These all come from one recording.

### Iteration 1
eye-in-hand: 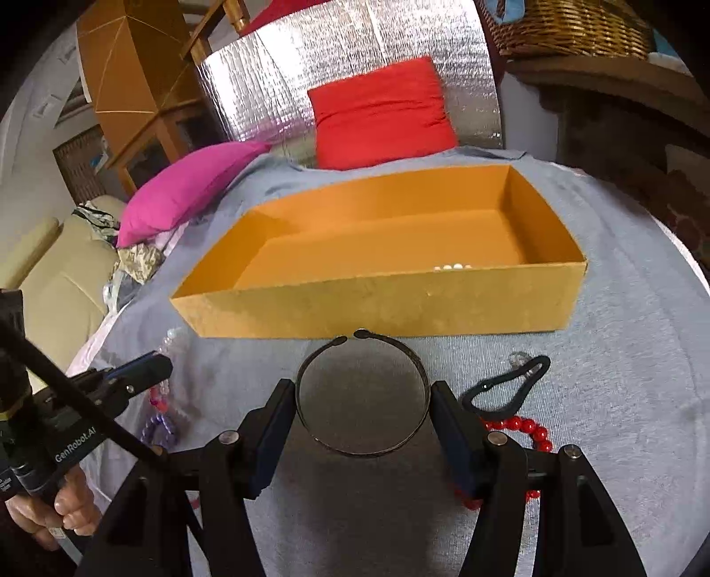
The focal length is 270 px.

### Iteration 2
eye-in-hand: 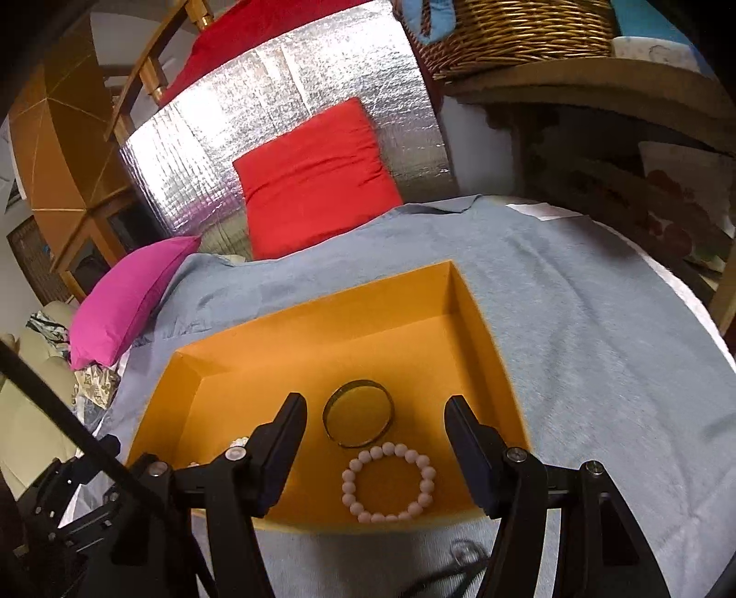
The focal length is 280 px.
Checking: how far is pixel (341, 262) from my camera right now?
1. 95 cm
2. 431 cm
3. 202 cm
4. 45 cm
4. 45 cm
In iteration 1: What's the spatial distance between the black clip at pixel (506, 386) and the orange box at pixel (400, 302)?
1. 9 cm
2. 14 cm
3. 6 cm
1. 9 cm
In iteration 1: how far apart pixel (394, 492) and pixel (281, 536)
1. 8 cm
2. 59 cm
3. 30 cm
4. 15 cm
1. 8 cm
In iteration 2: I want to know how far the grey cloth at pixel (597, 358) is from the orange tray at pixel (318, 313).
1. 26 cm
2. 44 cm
1. 26 cm
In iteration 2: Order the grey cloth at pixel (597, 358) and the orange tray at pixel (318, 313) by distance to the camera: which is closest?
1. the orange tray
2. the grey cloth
2. the grey cloth
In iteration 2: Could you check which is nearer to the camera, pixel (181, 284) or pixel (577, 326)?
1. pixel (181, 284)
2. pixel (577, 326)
2. pixel (577, 326)
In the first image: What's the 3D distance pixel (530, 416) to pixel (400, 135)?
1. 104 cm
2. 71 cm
2. 71 cm
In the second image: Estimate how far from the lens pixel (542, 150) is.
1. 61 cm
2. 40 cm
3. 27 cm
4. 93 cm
1. 61 cm
